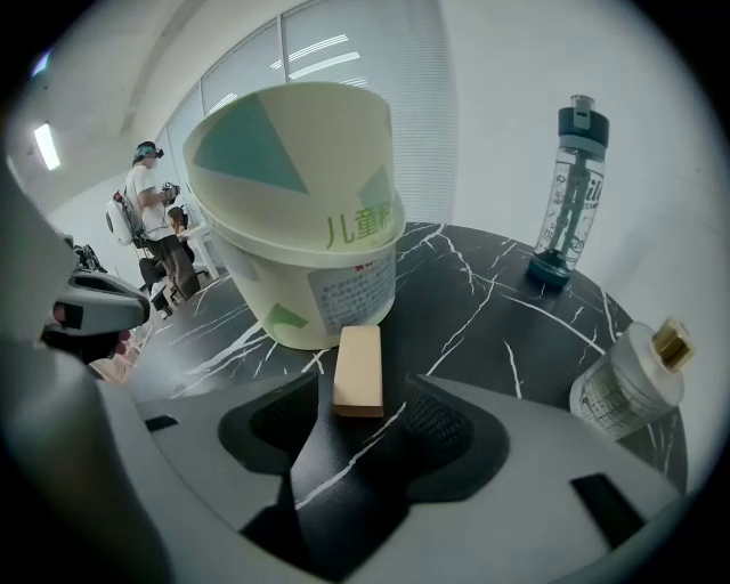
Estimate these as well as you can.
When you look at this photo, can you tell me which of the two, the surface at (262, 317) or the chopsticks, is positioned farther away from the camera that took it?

The camera can't see the chopsticks from here.

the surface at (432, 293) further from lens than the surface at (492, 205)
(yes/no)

No

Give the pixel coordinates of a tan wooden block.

(358, 368)

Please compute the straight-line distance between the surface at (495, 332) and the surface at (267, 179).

Around 21.7 centimetres

